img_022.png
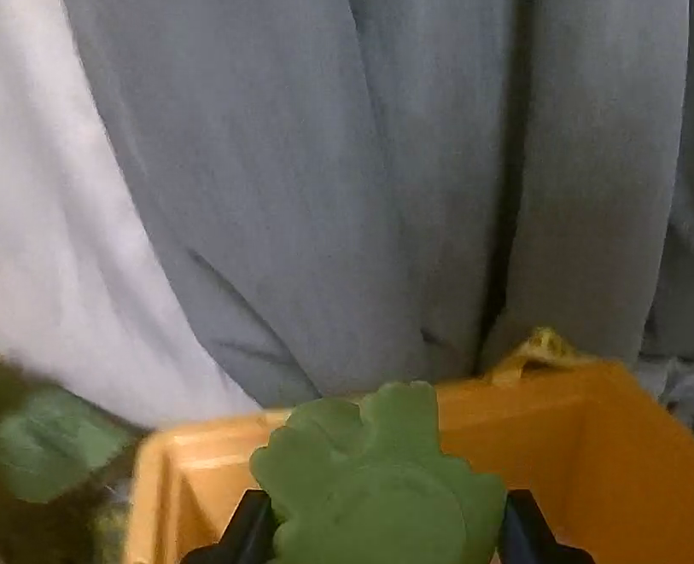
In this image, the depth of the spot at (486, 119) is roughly 26.0 centimetres.
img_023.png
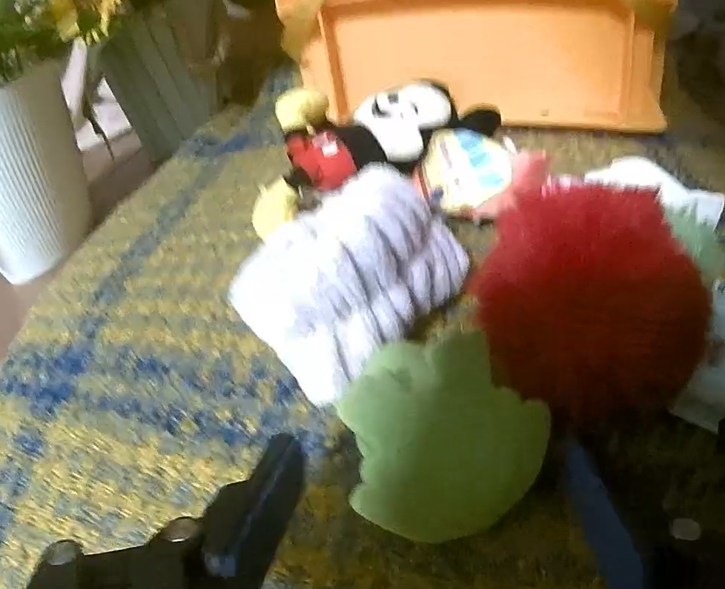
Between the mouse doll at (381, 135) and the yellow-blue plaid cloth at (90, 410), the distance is 21.0 centimetres.
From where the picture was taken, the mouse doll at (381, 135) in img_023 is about 25.4 centimetres away.
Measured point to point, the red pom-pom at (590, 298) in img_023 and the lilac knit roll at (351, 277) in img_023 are 6.7 centimetres apart.
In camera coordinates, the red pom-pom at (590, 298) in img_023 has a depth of 10.1 centimetres.
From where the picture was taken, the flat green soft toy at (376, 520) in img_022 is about 9.4 centimetres away.
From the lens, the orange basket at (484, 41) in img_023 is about 27.4 centimetres away.
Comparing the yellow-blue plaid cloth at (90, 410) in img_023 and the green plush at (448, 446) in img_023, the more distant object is the yellow-blue plaid cloth.
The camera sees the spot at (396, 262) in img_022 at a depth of 27.5 centimetres.
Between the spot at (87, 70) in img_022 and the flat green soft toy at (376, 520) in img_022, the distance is 28.9 centimetres.
